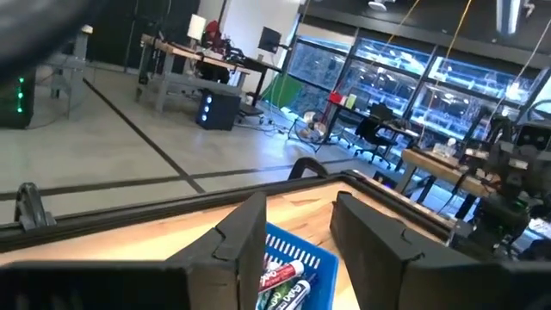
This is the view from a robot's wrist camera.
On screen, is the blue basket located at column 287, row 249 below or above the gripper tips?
below
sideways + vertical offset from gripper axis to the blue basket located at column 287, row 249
3 mm to the right, 177 mm down
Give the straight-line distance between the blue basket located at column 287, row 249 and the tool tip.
267 mm
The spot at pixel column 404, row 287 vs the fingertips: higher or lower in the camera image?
lower
